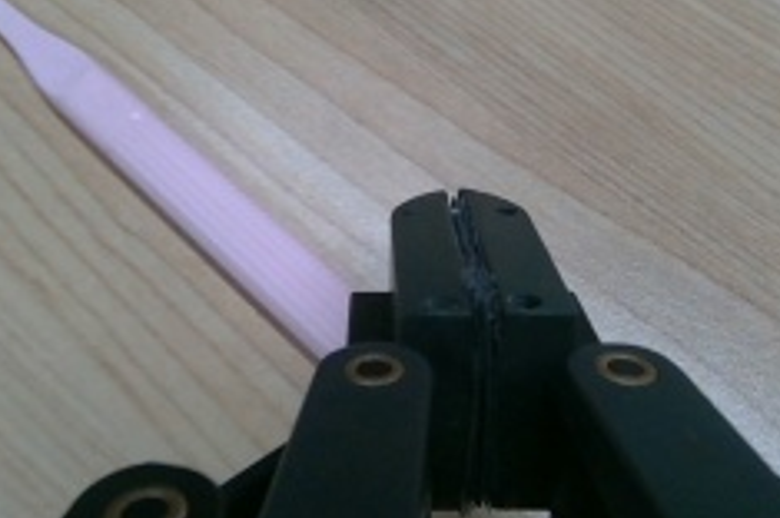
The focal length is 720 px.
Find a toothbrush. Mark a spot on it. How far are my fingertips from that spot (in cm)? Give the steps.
Where the fingertips would meet: at (447, 250), depth ≈ 11.2 cm
Toothbrush: at (260, 257), depth ≈ 13.3 cm
Forward = object depth - fingertip depth = 13.3 - 11.2 = 2.1 cm
Right of the fingertips ≈ -3.3 cm
Down from the fingertips ≈ 0.2 cm
Distance = √(forward² + right² + down²) = √(2.1² + (-3.3)² + 0.2²) = 3.9 cm
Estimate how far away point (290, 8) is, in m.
0.158
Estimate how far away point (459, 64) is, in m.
0.146
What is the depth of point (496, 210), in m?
0.095
